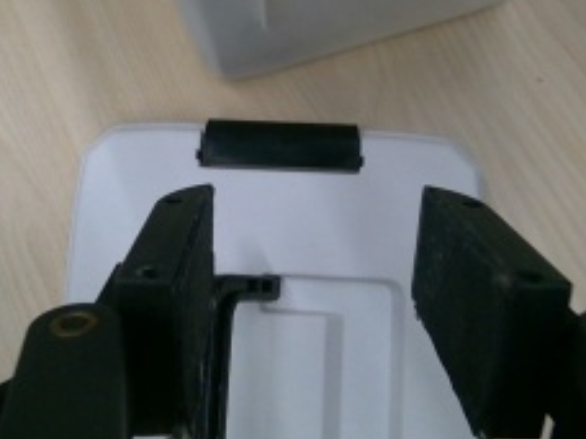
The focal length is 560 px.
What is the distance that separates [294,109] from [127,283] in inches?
8.16

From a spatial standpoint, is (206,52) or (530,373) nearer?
(530,373)

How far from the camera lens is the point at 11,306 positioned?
0.257 metres

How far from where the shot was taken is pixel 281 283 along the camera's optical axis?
0.234 meters

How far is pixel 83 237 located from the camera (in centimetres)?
23.2

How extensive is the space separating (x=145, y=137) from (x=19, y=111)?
0.258ft

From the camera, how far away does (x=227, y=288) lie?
0.225 metres

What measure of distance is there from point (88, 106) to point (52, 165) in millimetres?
34

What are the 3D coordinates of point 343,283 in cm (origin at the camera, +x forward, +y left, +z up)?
(23.4, -2.0, -2.6)

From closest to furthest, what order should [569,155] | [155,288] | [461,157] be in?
[155,288] < [461,157] < [569,155]

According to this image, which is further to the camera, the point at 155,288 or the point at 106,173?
the point at 106,173

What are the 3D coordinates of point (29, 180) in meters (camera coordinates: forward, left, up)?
(0.262, 0.128, 0.019)

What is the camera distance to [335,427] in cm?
23.4

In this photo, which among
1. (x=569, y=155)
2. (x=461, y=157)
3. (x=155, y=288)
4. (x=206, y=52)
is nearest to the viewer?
(x=155, y=288)

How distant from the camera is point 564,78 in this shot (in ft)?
0.895

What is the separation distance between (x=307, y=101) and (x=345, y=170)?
0.051 meters

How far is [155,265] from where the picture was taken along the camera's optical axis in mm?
75

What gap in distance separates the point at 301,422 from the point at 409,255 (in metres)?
0.081

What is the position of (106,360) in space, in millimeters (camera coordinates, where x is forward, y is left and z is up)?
(62, 21, -16)

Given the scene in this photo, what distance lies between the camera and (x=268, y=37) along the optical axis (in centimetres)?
21.6

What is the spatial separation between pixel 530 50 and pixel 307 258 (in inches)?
6.02

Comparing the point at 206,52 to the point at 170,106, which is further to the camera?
the point at 170,106

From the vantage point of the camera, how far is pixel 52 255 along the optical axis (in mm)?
259
